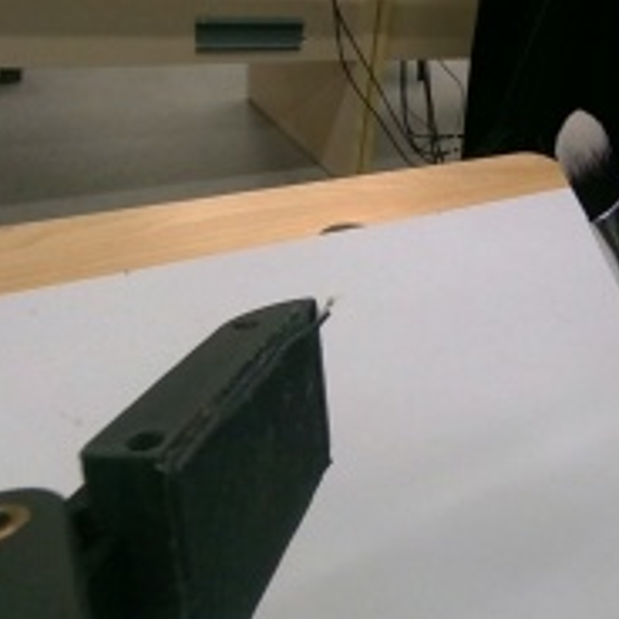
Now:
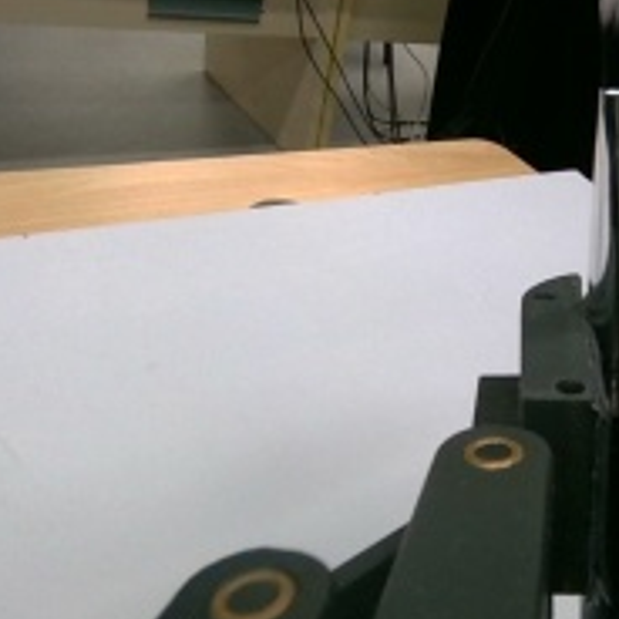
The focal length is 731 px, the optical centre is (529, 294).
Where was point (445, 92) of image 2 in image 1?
[479, 106]
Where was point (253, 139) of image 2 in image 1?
[299, 162]
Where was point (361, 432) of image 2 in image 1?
[447, 440]
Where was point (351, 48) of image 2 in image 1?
[388, 67]
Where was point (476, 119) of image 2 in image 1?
[513, 131]
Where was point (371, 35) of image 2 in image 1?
[407, 54]
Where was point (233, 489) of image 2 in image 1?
[337, 498]
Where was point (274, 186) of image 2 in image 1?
[340, 211]
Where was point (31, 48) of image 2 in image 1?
[86, 88]
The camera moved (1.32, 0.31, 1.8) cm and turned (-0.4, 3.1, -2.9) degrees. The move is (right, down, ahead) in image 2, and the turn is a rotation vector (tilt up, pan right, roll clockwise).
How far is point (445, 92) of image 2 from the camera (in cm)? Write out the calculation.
In image 1: (479, 106)
Lens distortion: small
Without the rotation = (479, 106) rotated by (0.4, -3.1, 2.9) degrees = (449, 96)
Shift in x = 449 - 445 = 4 px, too small to triangulate
Estimated depth: about 155.5 cm
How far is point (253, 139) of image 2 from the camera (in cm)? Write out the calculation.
In image 1: (299, 162)
Lens distortion: small
Without the rotation = (299, 162) rotated by (0.4, -3.1, 2.9) degrees = (262, 142)
Shift in x = 262 - 253 = 9 px, too small to triangulate
Estimated depth: about 177.4 cm
